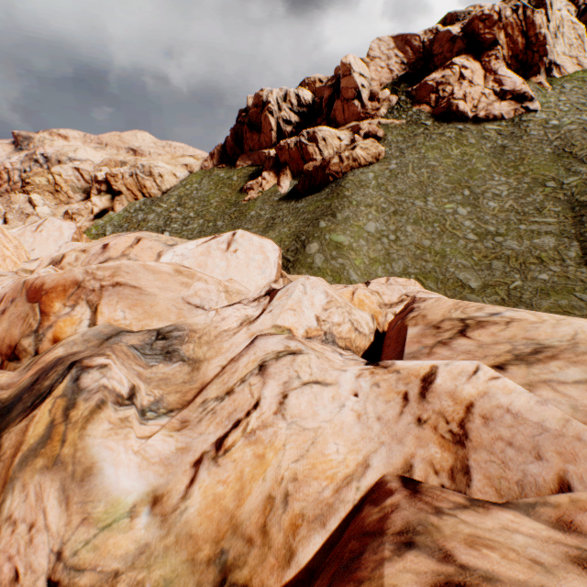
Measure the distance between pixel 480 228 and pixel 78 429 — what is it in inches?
1205

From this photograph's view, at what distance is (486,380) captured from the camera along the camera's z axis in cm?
532

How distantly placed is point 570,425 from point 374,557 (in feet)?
11.0

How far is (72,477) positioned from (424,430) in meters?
6.02

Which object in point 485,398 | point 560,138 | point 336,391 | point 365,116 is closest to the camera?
point 485,398

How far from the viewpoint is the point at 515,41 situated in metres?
40.1

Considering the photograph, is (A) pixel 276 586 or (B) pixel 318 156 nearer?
(A) pixel 276 586

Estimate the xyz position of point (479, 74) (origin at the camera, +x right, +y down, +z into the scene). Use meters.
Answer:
(25.43, -29.95, 40.19)

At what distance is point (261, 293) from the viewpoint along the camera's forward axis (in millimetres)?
11656

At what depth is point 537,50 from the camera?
40188 mm

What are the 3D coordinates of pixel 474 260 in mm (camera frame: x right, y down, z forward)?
(14880, -2675, 24109)

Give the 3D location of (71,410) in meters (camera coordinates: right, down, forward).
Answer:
(-4.30, 2.26, 5.67)

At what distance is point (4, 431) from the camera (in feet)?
18.9

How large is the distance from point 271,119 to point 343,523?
2204 inches

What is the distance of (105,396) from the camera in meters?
5.82

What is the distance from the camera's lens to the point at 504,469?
4.17 m

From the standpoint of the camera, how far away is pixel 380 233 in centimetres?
2789

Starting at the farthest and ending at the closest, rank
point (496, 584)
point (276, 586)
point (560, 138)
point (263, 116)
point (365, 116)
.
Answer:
point (263, 116) > point (365, 116) > point (560, 138) > point (276, 586) > point (496, 584)

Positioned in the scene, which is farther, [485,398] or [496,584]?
[485,398]

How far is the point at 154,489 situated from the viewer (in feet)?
17.5

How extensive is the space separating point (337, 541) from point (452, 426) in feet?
8.30

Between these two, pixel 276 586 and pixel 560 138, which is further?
pixel 560 138

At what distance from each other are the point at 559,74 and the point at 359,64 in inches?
1106
